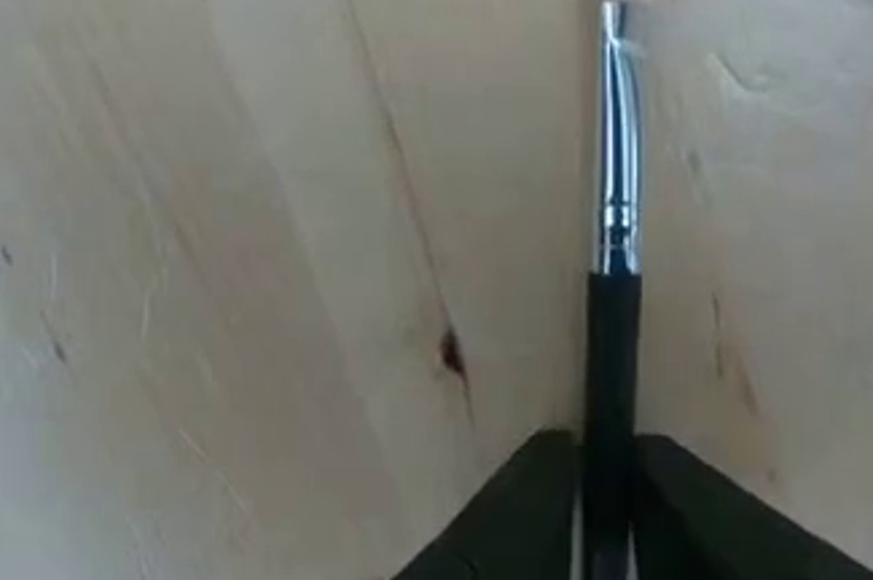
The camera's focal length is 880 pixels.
How much should the hand move in the plane normal to the approach direction to point right at the brush handle at (616, 291) (m)?
0.001 meters right, 0.023 meters up
Where along the depth axis is the brush handle at (616, 291), counting from the camera (m)?
0.098 meters
